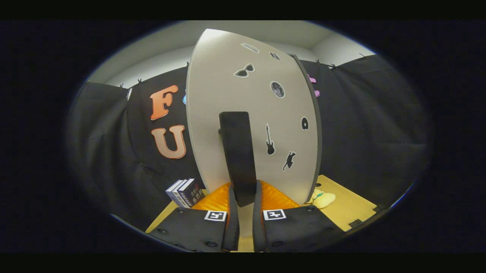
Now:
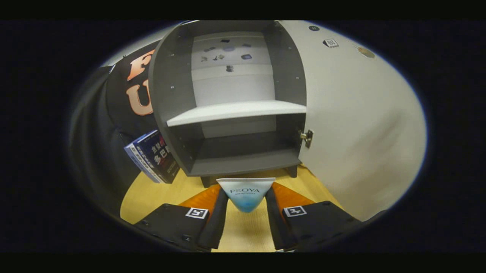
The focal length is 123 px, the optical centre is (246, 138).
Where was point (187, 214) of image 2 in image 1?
on the gripper
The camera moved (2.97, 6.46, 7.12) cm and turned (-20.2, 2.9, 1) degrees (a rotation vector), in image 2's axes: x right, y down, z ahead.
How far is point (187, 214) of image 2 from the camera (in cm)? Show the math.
Same point in image 1: it moves with the camera, so can't triangulate
Depth by eye: about 6.1 cm
